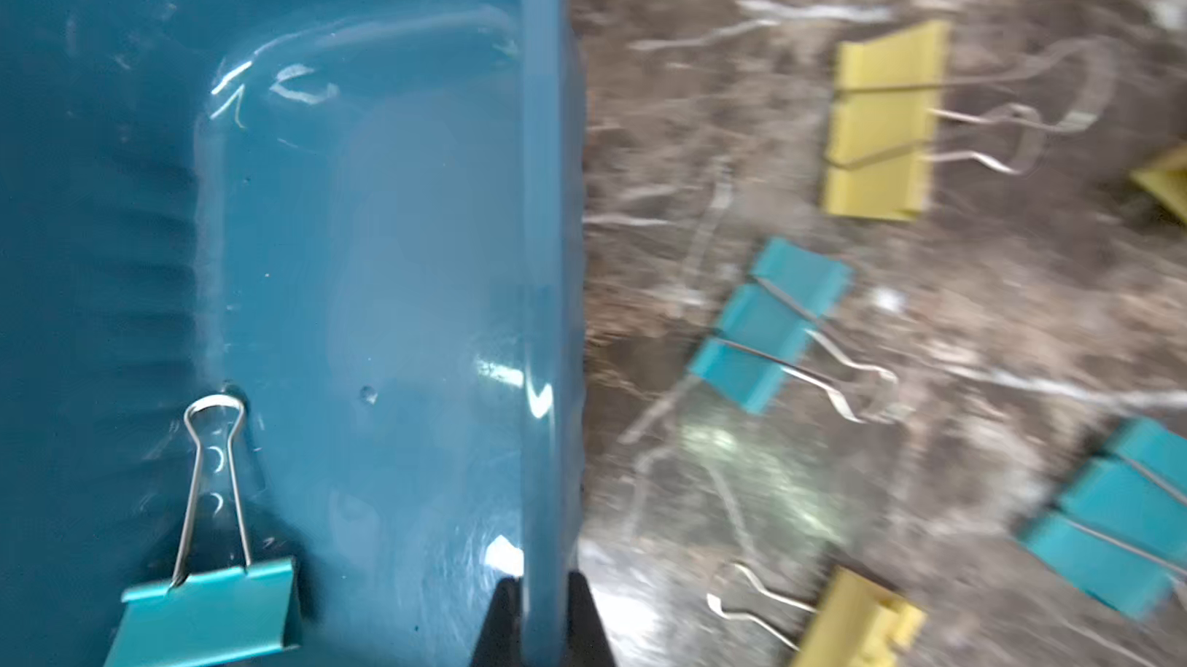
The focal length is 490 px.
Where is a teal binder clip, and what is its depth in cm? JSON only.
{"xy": [772, 317], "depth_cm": 15.9}
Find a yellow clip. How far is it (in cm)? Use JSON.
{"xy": [865, 627], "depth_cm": 15.5}
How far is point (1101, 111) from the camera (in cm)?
15.3
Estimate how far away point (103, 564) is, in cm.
14.6
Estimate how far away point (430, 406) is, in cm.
14.9
